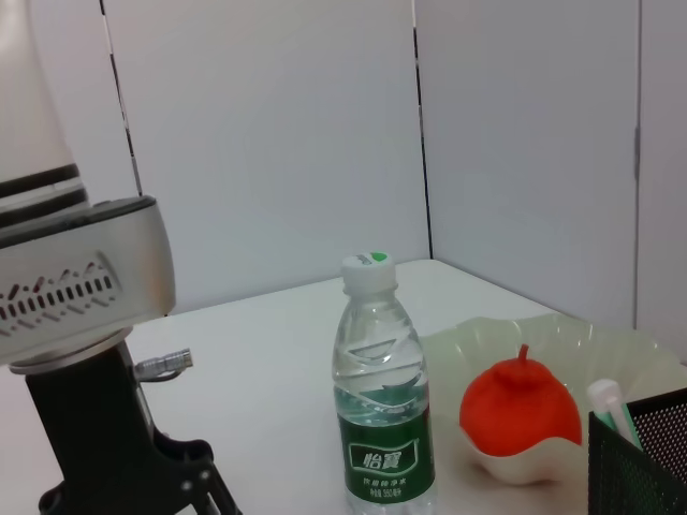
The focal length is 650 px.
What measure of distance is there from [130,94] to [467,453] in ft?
1.948

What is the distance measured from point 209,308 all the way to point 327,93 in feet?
1.088

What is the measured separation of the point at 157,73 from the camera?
2.624ft

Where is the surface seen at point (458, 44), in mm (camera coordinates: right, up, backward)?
(134, 268, -814)

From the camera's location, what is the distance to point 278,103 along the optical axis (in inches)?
33.87

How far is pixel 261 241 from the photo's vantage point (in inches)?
35.43

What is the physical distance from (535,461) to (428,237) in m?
0.604

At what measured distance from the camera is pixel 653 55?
553mm

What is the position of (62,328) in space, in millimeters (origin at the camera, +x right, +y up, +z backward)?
(-113, -27, -257)

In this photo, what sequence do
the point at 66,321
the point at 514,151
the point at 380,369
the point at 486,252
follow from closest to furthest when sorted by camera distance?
the point at 66,321, the point at 380,369, the point at 514,151, the point at 486,252

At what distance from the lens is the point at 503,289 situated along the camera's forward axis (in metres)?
0.830

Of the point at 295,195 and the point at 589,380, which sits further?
the point at 295,195

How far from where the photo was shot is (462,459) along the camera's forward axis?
1.538ft

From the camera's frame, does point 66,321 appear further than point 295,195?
No

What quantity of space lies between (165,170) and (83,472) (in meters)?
0.588

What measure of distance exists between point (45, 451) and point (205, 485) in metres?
0.314

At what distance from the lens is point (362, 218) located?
945 mm

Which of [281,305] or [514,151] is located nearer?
[514,151]

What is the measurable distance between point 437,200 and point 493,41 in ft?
0.855

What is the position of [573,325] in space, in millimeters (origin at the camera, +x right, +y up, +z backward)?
(195, -58, -572)

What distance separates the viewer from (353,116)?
90.2 cm

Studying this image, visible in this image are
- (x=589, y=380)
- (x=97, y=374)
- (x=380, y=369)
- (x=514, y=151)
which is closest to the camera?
(x=97, y=374)

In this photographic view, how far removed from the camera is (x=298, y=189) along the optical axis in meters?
0.900
